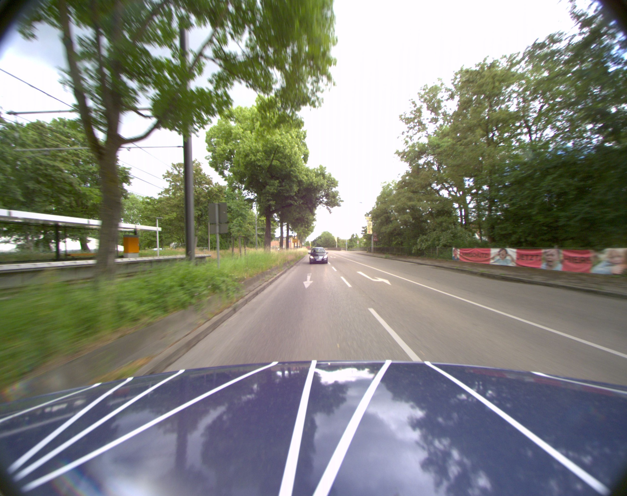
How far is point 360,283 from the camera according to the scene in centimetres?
956

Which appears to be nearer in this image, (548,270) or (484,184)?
(548,270)

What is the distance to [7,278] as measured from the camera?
34.6 feet

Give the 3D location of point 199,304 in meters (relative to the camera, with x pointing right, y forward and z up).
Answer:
(-2.53, 4.86, -1.19)

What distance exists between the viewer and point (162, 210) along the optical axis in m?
29.7

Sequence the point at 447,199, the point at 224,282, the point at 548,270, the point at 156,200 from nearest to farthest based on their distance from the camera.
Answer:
1. the point at 224,282
2. the point at 548,270
3. the point at 447,199
4. the point at 156,200

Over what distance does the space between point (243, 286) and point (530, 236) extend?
53.5 ft

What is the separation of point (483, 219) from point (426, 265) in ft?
16.5

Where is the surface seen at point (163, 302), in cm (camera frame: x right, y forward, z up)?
(-331, 483, -114)

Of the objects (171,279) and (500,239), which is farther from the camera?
(500,239)

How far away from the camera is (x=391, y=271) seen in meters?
13.6

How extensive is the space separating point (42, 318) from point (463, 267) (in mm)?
17309

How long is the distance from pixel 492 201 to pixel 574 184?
4.13 m

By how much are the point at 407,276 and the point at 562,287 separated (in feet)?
17.9

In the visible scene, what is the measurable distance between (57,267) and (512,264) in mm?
25126

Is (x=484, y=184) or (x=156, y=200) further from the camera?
(x=156, y=200)

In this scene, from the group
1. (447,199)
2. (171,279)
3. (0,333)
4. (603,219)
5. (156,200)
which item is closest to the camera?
(0,333)

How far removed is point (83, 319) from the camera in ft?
9.40

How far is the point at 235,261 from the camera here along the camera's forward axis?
36.1 feet

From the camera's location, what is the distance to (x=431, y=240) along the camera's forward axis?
74.1 feet

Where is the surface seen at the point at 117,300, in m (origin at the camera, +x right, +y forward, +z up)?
(-3.32, 3.71, -0.84)

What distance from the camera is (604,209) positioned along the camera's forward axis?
11.2m

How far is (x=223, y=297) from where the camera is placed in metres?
5.81
